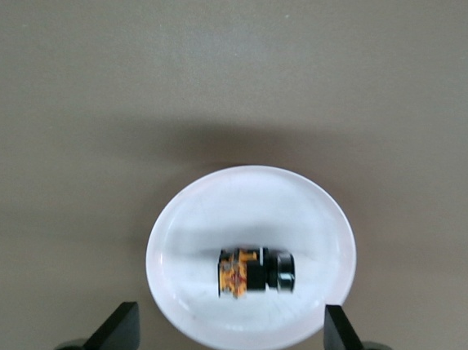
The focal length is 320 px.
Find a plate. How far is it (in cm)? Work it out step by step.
Location: (245, 207)
Opposite edges: (146, 259), (355, 259)
Size in the image = 355 − 146 = 209 px
True size ≈ 18.4 cm
Depth = focal length × true size / size in the image = 320 × 18.4 / 209 = 28.2 cm
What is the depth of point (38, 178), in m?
0.26
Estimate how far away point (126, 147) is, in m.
0.26
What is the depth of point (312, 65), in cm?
25.1
